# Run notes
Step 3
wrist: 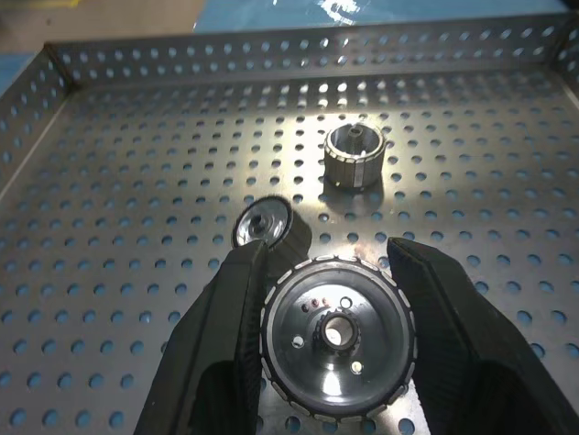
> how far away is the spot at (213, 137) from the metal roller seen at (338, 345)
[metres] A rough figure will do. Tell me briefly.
They're about 0.22 m apart.
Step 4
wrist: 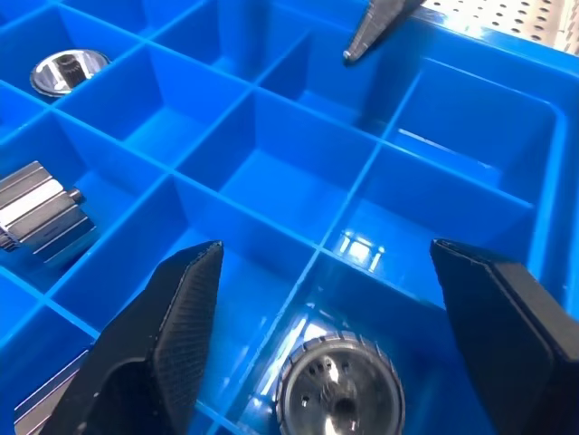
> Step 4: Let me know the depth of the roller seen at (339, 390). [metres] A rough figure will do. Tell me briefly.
About 0.10 m from the camera.
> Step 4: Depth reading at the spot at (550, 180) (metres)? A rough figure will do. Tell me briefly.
It's about 0.11 m away.
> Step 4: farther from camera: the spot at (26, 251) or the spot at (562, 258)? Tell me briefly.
The spot at (26, 251) is the more distant one.
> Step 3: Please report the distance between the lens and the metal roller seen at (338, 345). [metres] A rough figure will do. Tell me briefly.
About 0.08 m from the camera.
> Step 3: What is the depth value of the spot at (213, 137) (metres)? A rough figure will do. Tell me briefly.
Roughly 0.27 m from the viewpoint.
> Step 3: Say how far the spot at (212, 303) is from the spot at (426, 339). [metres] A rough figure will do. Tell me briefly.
0.05 m or so.
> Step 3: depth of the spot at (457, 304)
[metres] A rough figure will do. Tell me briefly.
Around 0.07 m.
